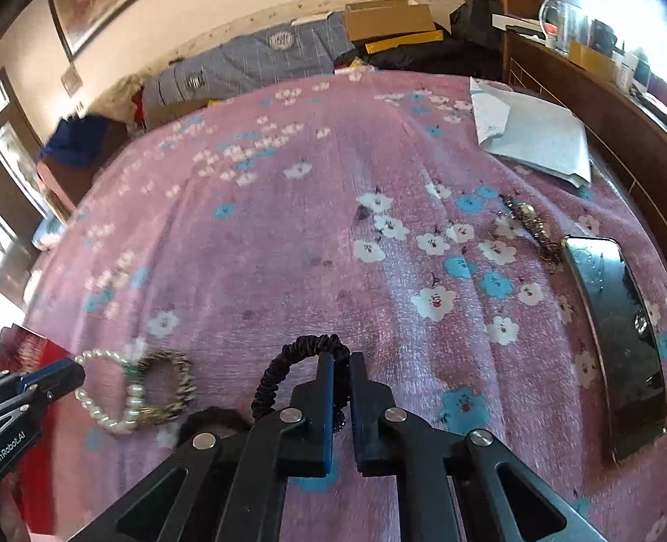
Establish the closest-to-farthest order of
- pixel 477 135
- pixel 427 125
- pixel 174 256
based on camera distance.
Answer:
pixel 174 256 < pixel 477 135 < pixel 427 125

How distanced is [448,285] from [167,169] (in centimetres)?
39.4

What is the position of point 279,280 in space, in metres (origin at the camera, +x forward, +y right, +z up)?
(0.183, -0.036, -0.006)

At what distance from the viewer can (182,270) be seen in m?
0.209

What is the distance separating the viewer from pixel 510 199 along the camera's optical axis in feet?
0.571

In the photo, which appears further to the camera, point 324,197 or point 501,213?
point 324,197

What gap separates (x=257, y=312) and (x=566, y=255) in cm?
21.6

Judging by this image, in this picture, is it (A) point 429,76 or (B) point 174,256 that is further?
(A) point 429,76

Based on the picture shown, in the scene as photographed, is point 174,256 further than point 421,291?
Yes

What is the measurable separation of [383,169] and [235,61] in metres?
1.497

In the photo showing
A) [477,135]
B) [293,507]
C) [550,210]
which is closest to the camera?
[293,507]

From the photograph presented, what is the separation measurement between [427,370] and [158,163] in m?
0.471

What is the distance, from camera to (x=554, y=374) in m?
0.112

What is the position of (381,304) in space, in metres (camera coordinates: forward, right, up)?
(0.158, 0.028, -0.019)

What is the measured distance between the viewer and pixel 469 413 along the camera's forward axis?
0.114 m

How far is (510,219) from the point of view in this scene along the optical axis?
176mm

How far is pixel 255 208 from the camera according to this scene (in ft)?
0.761

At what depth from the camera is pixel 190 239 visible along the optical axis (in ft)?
0.748

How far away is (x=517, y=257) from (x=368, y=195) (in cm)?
12.1

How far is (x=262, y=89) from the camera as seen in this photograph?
17.21 inches

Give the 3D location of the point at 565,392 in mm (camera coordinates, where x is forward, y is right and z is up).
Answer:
(104, 130, -66)

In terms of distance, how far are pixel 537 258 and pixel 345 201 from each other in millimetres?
150

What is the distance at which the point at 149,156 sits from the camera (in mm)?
406
